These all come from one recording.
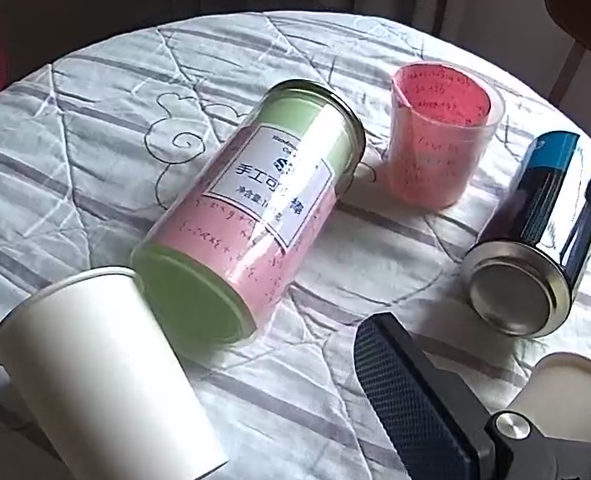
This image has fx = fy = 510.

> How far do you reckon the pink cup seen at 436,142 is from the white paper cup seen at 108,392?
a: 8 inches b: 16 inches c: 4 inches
a
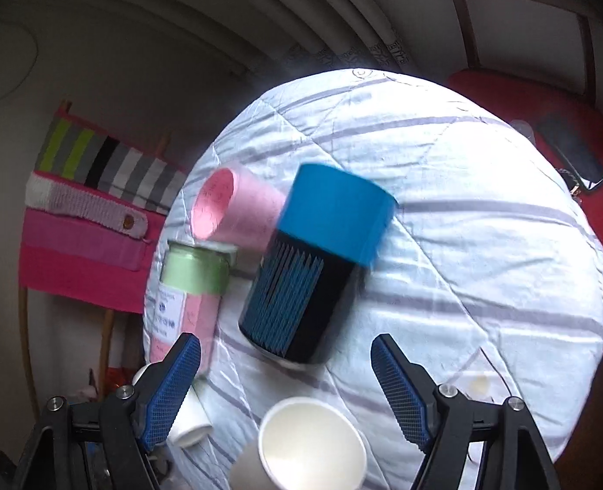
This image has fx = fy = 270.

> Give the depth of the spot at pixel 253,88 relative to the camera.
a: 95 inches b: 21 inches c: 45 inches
c
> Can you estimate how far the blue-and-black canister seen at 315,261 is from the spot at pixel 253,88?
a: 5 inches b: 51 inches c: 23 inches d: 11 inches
b
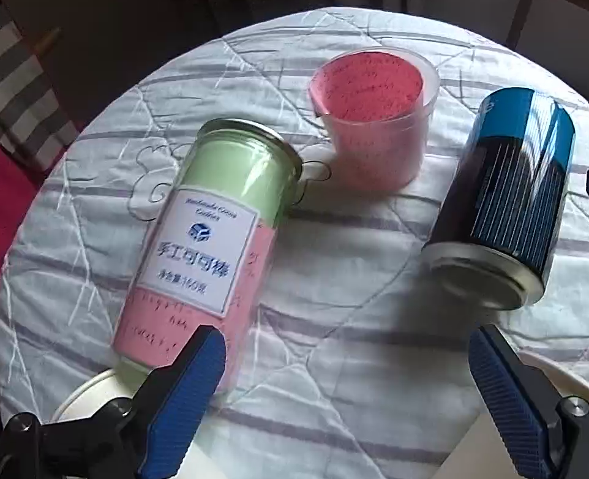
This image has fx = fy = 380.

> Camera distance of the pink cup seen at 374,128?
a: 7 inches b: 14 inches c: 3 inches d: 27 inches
a
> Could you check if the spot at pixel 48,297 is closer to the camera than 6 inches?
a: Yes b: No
b
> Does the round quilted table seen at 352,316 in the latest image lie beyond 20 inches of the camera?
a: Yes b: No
b
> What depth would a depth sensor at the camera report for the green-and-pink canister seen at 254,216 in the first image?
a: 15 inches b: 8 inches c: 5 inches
b
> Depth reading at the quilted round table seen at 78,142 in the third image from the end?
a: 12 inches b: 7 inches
a
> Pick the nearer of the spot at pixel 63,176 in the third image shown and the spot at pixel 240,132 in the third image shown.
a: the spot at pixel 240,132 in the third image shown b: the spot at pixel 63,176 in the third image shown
a
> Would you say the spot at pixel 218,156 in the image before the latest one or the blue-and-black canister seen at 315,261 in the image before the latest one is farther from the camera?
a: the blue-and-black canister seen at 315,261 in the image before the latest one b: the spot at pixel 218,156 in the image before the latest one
b
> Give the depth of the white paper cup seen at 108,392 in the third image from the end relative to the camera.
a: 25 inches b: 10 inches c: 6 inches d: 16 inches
c
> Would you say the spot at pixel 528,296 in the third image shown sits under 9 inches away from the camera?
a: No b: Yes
b
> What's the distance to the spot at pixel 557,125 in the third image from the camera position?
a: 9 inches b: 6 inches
b
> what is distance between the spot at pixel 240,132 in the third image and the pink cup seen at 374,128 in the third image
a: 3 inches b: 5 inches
a
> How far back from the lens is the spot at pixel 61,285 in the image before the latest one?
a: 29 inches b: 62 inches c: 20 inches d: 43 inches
a
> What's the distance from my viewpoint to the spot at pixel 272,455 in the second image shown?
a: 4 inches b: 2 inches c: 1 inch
a
